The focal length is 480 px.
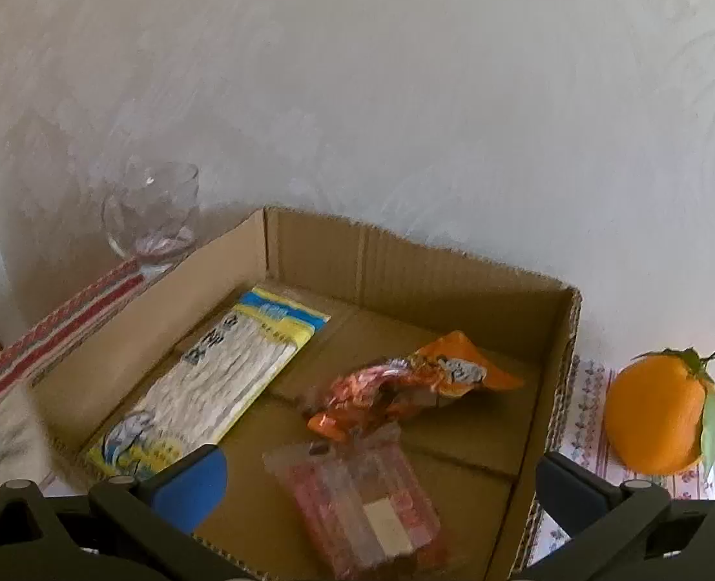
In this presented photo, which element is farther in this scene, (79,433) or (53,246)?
(53,246)

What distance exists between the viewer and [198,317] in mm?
344

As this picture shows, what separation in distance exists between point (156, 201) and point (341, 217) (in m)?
0.171

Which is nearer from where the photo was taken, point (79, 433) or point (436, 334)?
point (79, 433)

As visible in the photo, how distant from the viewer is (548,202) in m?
0.311

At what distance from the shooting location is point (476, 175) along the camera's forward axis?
12.83 inches

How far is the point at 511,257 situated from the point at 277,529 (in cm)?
24.5

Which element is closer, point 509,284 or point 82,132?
point 509,284

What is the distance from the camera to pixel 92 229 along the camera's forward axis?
22.66 inches

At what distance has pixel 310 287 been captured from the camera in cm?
40.2

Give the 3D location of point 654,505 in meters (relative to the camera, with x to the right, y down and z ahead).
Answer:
(0.057, 0.040, 0.072)

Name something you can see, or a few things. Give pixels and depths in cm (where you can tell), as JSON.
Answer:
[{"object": "pink snack packet", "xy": [364, 505], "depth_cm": 21.2}, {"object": "glass cup", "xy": [154, 218]}, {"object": "leaf", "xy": [710, 427], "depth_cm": 22.7}, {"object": "orange wrapper", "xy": [406, 383], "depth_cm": 28.4}]

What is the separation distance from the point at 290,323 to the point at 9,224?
0.722 meters

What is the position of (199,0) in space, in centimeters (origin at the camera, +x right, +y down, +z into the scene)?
(-13.9, -25.7, 35.1)

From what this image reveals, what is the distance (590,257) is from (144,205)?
14.83 inches

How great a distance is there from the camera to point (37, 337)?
359mm

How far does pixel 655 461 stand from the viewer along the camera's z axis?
246 millimetres

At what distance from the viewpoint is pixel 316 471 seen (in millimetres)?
234
